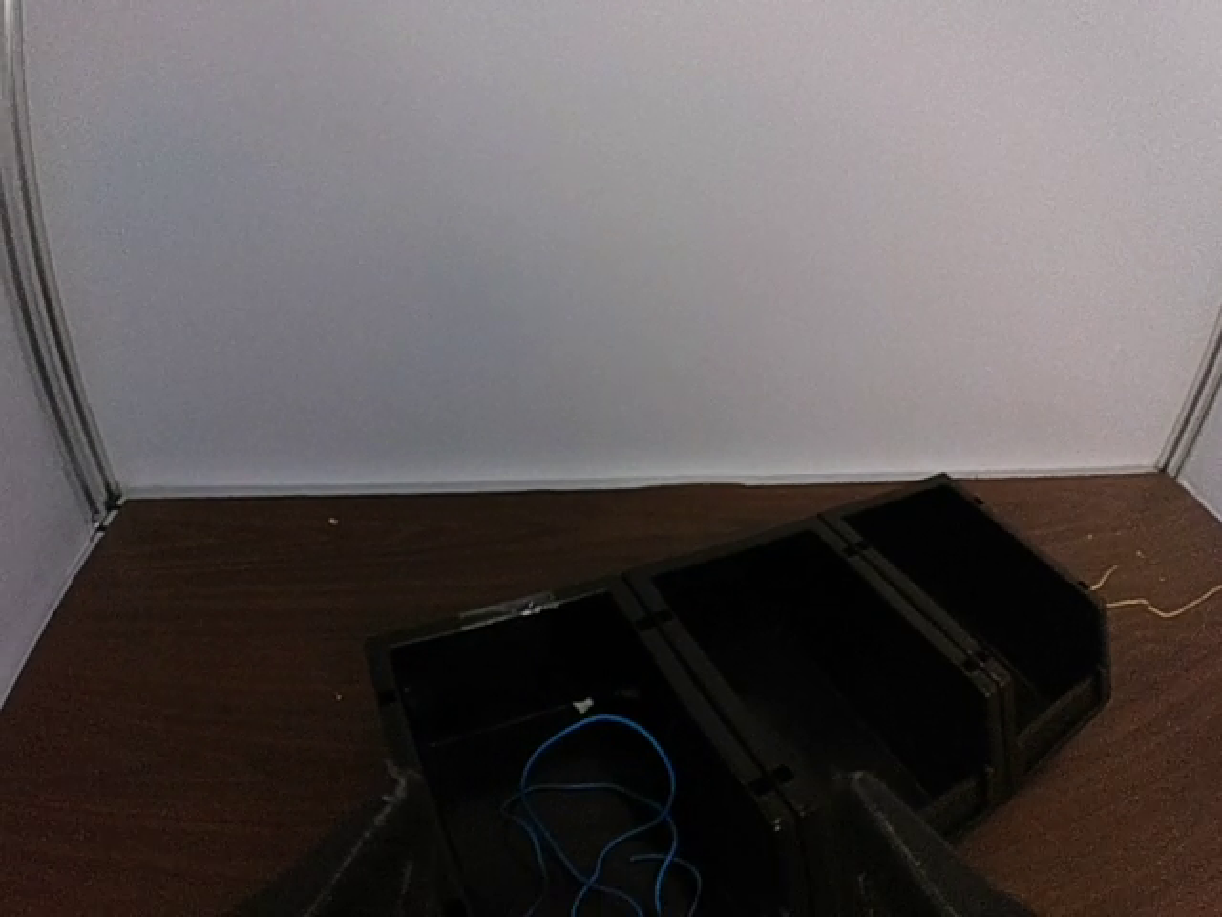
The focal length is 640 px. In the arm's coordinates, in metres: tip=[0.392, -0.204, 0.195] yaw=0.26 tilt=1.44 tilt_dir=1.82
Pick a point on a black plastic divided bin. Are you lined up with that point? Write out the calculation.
Black plastic divided bin: at (1016, 612)
Where the gripper would land if lowered straight down: below the picture
Gap right in the picture ≈ 0.254 m
Gap up in the picture ≈ 0.200 m
Picture right, in the arm's axes = (cos(yaw), sin(yaw)) = (cos(0.26), sin(0.26)) = (0.966, 0.257)
Picture up, in the arm's axes = (-sin(yaw), cos(yaw)) = (-0.257, 0.966)
Move = gap right × picture right + gap up × picture up = 0.254 × (0.966, 0.257) + 0.200 × (-0.257, 0.966) = (0.194, 0.258) m
Goal = tip + move = (0.392, -0.204) + (0.194, 0.258) = (0.586, 0.054) m
Length of the move = √(0.194² + 0.258²) = 0.323 m
Lined up (within 0.02 m)? 0.323 ≥ 0.02, so no
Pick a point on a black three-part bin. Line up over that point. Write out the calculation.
Black three-part bin: at (888, 639)
Where the gripper would land if lowered straight down: below the picture
Gap right in the picture ≈ 0.138 m
Gap up in the picture ≈ 0.158 m
Picture right, in the arm's axes = (cos(yaw), sin(yaw)) = (cos(0.26), sin(0.26)) = (0.966, 0.257)
Picture up, in the arm's axes = (-sin(yaw), cos(yaw)) = (-0.257, 0.966)
Move = gap right × picture right + gap up × picture up = 0.138 × (0.966, 0.257) + 0.158 × (-0.257, 0.966) = (0.093, 0.188) m
Goal = tip + move = (0.392, -0.204) + (0.093, 0.188) = (0.485, -0.016) m
Length of the move = √(0.093² + 0.188²) = 0.210 m
Lined up to begin with (within 0.02 m)? 0.210 ≥ 0.02, so no
